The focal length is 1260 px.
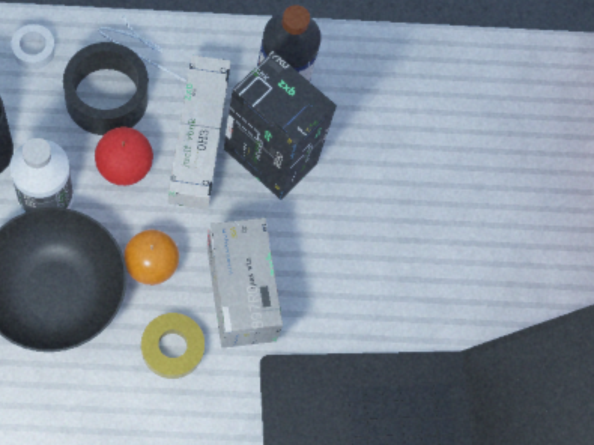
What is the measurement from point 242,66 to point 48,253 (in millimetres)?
331

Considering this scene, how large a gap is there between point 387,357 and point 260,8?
3.623ft

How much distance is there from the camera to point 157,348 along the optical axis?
4.495ft

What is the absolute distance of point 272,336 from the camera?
4.526 ft

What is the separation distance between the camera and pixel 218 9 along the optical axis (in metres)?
2.34

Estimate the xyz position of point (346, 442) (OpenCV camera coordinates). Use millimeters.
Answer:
(52, 236, 1367)

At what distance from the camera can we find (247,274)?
4.444ft

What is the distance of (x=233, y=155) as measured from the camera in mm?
1469

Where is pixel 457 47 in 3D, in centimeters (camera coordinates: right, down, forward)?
(19.7, -21.6, 156.1)

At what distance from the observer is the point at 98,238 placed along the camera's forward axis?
4.558 feet

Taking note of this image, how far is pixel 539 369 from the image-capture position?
4.304 feet

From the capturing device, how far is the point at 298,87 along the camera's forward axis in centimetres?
133.4
